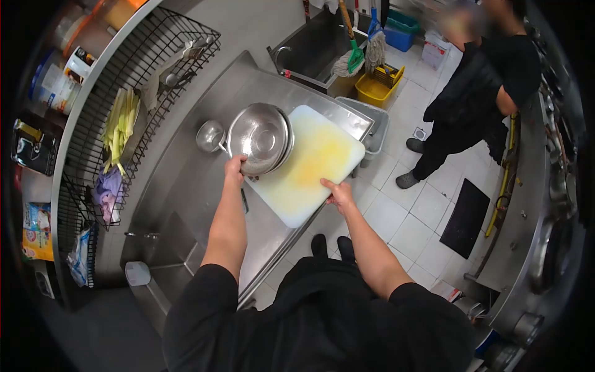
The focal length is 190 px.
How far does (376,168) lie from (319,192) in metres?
0.97

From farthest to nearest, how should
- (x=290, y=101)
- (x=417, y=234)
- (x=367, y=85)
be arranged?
1. (x=367, y=85)
2. (x=417, y=234)
3. (x=290, y=101)

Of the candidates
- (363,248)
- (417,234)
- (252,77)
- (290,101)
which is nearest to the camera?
(363,248)

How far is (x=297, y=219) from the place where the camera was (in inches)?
25.47

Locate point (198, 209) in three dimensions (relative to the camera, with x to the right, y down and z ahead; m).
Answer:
(-0.470, 0.137, 0.784)

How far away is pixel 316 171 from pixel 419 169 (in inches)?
40.97

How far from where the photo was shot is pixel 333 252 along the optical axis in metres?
1.39

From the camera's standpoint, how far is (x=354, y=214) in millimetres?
537

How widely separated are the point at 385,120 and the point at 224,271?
1180mm

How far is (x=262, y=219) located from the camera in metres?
0.72

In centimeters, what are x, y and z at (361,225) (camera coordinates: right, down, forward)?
(17.0, 12.8, 49.9)

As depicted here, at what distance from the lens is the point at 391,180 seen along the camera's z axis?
4.580 ft

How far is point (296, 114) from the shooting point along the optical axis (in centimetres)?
75.5

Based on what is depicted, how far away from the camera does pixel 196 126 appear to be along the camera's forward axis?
79.9cm

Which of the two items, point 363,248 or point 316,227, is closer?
point 363,248

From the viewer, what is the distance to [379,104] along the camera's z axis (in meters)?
1.41

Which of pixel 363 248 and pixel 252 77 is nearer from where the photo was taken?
pixel 363 248

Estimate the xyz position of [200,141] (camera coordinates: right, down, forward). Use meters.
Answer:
(-0.484, -0.182, 0.816)

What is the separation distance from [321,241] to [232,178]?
105.6 cm

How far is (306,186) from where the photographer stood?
2.157 feet

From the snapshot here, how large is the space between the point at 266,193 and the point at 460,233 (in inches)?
63.61

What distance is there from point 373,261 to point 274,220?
0.42 metres

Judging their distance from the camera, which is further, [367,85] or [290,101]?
[367,85]
